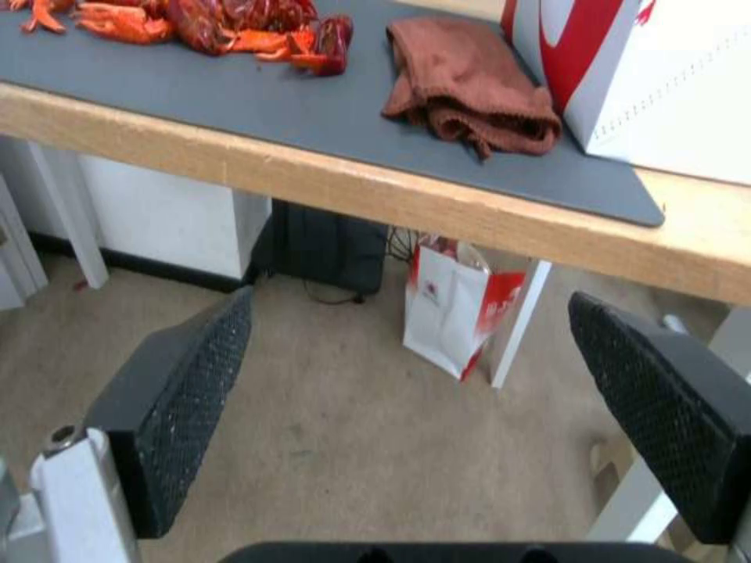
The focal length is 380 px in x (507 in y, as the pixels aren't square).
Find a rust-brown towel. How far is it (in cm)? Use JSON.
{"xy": [501, 108], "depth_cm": 24.7}
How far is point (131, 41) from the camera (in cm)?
30.1
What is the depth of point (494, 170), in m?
0.242
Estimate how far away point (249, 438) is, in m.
0.943
